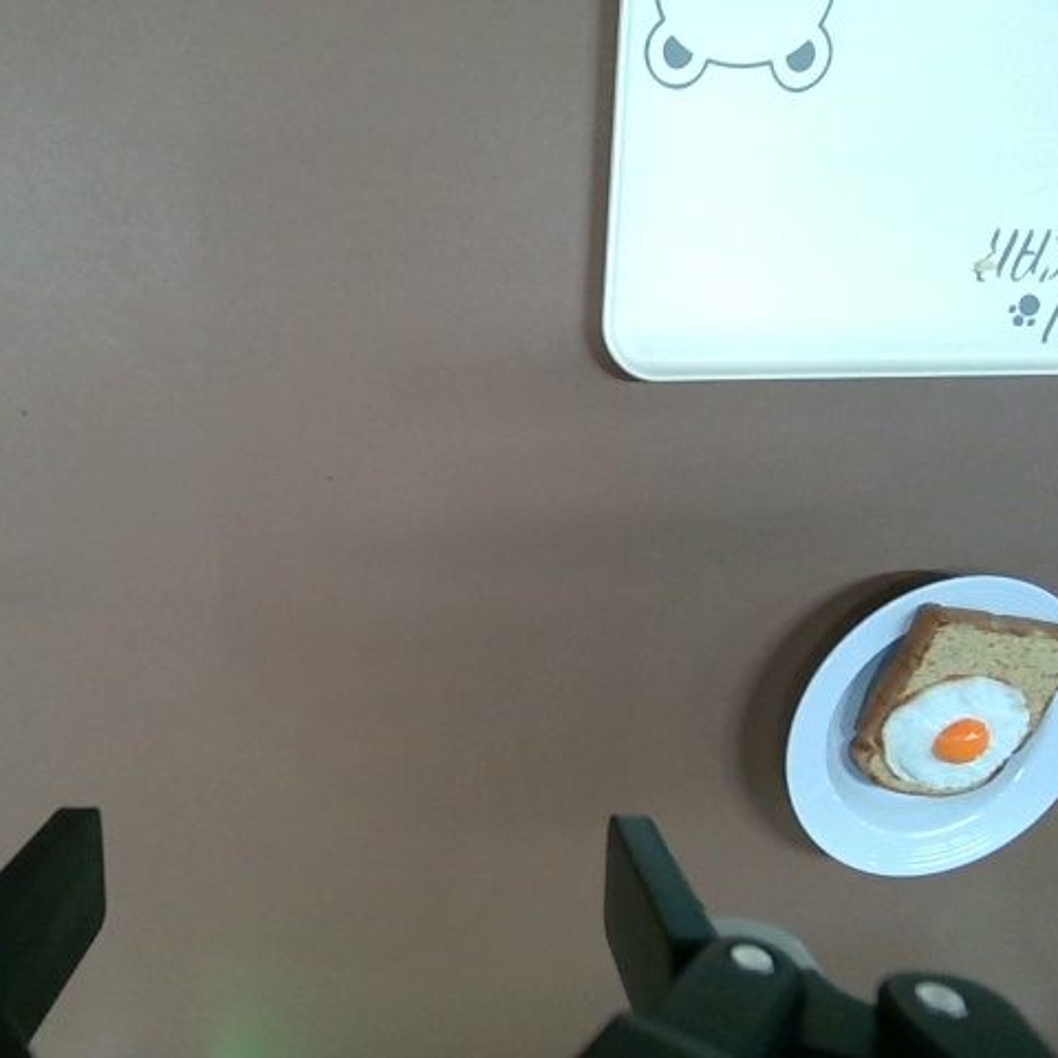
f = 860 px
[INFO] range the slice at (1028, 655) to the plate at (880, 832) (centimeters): 15
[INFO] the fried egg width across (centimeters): 9
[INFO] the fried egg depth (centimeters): 54
